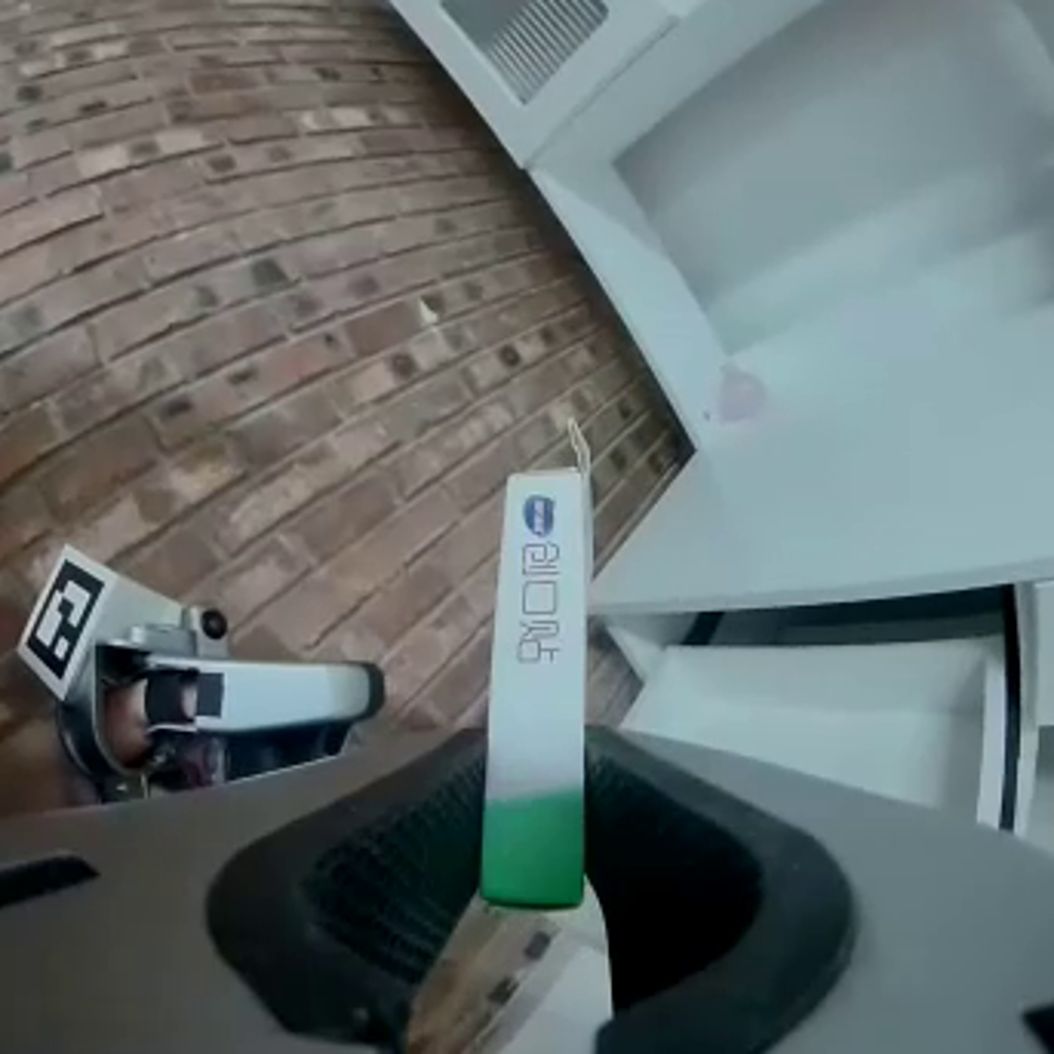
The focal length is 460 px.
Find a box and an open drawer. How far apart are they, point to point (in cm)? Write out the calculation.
Box: at (542, 671), depth ≈ 10.6 cm
Open drawer: at (825, 717), depth ≈ 40.4 cm
Offset across the image ≈ 34.4 cm
Depth offset = 40.4 − 10.6 = 29.8 cm
Total distance = √(offset across the image² + depth offset²) = √(34.4² + 29.8²) = 45.5 cm
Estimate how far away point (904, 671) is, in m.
0.34
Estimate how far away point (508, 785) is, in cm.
9.6
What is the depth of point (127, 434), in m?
0.36
